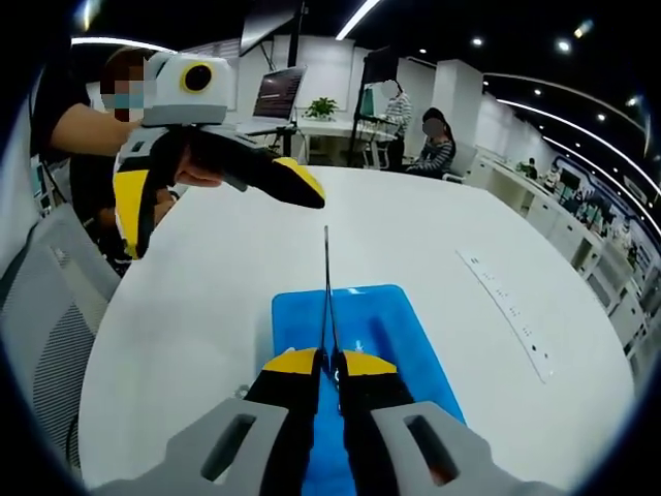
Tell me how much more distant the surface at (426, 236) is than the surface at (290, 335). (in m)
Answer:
0.192 meters.
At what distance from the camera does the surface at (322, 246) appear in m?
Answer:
0.333 meters.
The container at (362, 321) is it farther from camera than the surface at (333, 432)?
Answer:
Yes.
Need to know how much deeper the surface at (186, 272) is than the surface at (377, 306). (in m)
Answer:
0.039 meters.
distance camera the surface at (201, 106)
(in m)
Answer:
0.124 meters.
